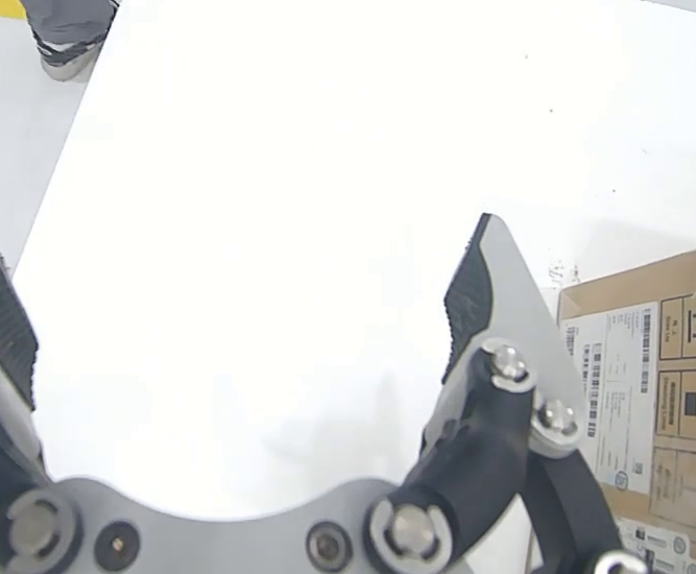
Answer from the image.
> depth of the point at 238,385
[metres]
0.365
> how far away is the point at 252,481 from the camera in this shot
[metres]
0.359
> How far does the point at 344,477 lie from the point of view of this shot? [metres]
0.371
